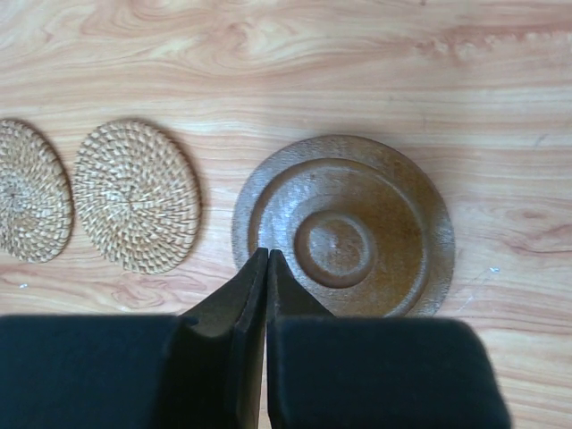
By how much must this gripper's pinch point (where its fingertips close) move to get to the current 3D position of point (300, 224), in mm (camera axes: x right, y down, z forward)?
(15, -13, 25)

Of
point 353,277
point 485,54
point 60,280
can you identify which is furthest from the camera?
point 60,280

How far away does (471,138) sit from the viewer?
0.481 feet

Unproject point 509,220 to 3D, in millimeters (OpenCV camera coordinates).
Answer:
(98, 4, 148)

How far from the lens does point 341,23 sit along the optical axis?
0.507 feet

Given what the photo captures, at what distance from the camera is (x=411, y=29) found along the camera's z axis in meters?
0.14

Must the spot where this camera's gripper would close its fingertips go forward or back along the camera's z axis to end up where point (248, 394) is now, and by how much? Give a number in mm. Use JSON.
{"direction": "back", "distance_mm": 79}

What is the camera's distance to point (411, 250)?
15.7 centimetres

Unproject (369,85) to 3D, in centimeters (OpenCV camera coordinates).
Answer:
(3.9, -5.7, 15.6)

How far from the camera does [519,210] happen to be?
0.15m

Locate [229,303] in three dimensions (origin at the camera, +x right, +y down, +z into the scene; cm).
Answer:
(-1.4, 2.3, 8.7)

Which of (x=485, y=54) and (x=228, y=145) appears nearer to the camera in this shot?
(x=485, y=54)

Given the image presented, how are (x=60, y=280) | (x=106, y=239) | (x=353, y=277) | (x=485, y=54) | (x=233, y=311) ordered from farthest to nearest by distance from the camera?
(x=60, y=280), (x=106, y=239), (x=353, y=277), (x=485, y=54), (x=233, y=311)

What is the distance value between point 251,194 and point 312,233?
1.45 inches

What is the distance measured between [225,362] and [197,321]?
2.5 centimetres

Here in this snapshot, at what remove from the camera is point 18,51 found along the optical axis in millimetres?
228

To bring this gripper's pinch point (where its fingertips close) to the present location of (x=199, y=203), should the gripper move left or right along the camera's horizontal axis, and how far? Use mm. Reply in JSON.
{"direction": "left", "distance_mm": 42}

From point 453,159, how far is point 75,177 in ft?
0.74

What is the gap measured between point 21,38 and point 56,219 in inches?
4.72

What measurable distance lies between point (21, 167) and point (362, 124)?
237 mm

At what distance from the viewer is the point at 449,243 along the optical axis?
151 millimetres

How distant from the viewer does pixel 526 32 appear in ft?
0.43

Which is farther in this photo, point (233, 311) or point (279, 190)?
point (279, 190)

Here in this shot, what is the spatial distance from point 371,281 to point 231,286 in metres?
0.09

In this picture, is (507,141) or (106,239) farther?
(106,239)

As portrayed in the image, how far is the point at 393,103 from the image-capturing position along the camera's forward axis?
154 millimetres

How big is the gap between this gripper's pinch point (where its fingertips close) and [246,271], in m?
0.04
